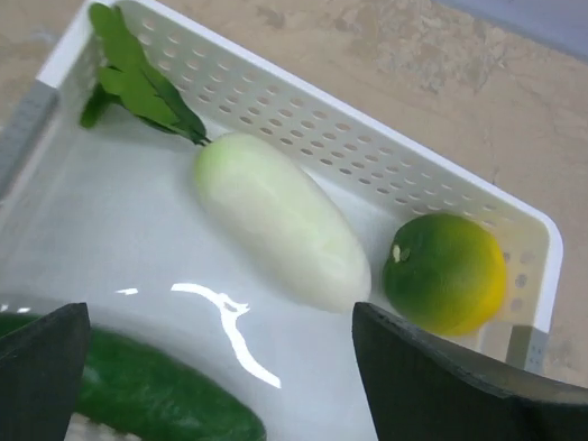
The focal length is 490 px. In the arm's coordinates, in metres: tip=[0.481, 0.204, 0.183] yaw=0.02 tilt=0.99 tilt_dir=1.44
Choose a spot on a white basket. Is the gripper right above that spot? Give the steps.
White basket: pixel (77, 224)
Spot straight below the gripper: (160, 298)
Offset right in the picture ≈ -0.051 m
Offset up in the picture ≈ 0.042 m
Picture right, in the arm's axes = (cos(yaw), sin(yaw)) = (cos(0.02), sin(0.02)) = (1.000, 0.020)
Picture up, in the arm's axes = (-sin(yaw), cos(yaw)) = (-0.020, 1.000)
Move = offset right · picture right + offset up · picture up = -0.051 · (1.000, 0.020) + 0.042 · (-0.020, 1.000) = (-0.052, 0.041) m
Target = tip + move = (0.481, 0.204) + (-0.052, 0.041) = (0.429, 0.245) m
Distance to move = √((-0.052)² + 0.041²) = 0.066 m
Lined up (within 0.02 m)? 0.066 ≥ 0.02, so no
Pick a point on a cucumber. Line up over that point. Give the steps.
Cucumber: pixel (147, 396)
Spot straight below the gripper: (160, 298)
Offset right in the picture ≈ -0.010 m
Offset up in the picture ≈ -0.048 m
Picture right, in the arm's axes = (cos(yaw), sin(yaw)) = (cos(0.02), sin(0.02)) = (1.000, 0.020)
Picture up, in the arm's axes = (-sin(yaw), cos(yaw)) = (-0.020, 1.000)
Move = offset right · picture right + offset up · picture up = -0.010 · (1.000, 0.020) + (-0.048) · (-0.020, 1.000) = (-0.009, -0.048) m
Target = tip + move = (0.481, 0.204) + (-0.009, -0.048) = (0.472, 0.156) m
Distance to move = √((-0.009)² + (-0.048)²) = 0.049 m
Lined up before the move (within 0.02 m)? 0.049 ≥ 0.02, so no
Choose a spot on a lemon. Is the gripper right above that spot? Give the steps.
Lemon: pixel (444, 269)
Spot straight below the gripper: (160, 298)
Offset right in the picture ≈ 0.152 m
Offset up in the picture ≈ 0.015 m
Picture right, in the arm's axes = (cos(yaw), sin(yaw)) = (cos(0.02), sin(0.02)) = (1.000, 0.020)
Picture up, in the arm's axes = (-sin(yaw), cos(yaw)) = (-0.020, 1.000)
Move = offset right · picture right + offset up · picture up = 0.152 · (1.000, 0.020) + 0.015 · (-0.020, 1.000) = (0.152, 0.018) m
Target = tip + move = (0.481, 0.204) + (0.152, 0.018) = (0.633, 0.222) m
Distance to move = √(0.152² + 0.018²) = 0.153 m
Lined up (within 0.02 m)? 0.153 ≥ 0.02, so no
